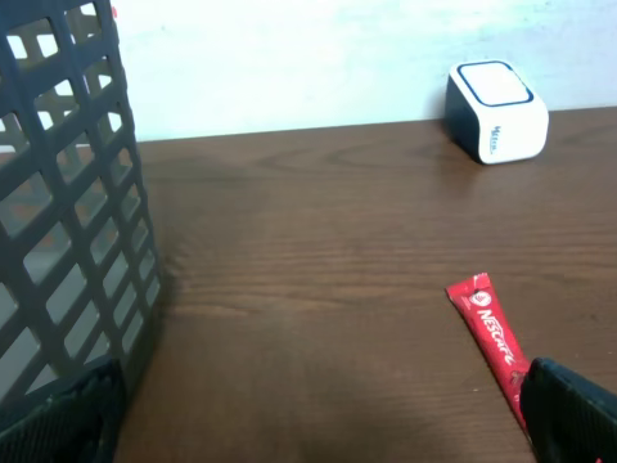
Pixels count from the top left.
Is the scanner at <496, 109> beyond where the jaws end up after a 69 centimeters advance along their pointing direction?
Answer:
No.
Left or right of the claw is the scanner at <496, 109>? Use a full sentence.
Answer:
The side of the gripper that the scanner at <496, 109> is on is the right.
